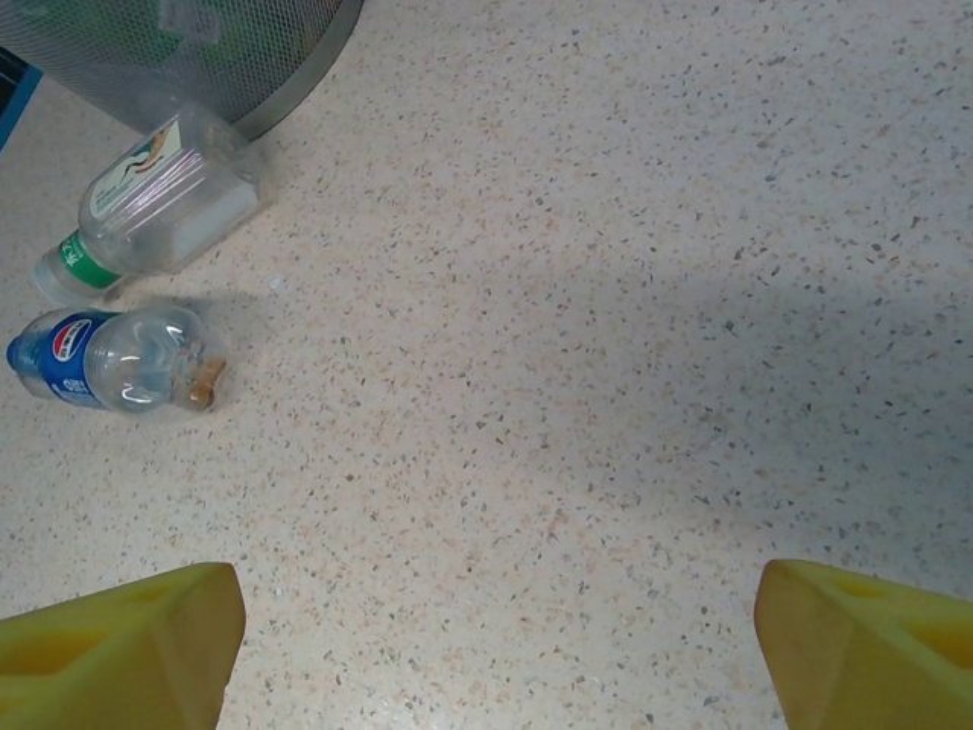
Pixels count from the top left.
Q1. How far is the bottle @ [184, 186] from me, looking through this camera?
(A) 2022 millimetres (B) 616 millimetres (C) 340 millimetres (D) 1116 millimetres
A1. (C)

Q2. how much to move the arm left or right and up or down so it lines up with the bottle @ [184, 186]
(A) 178 millimetres left, 17 millimetres up (B) 178 millimetres right, 17 millimetres up
A2. (A)

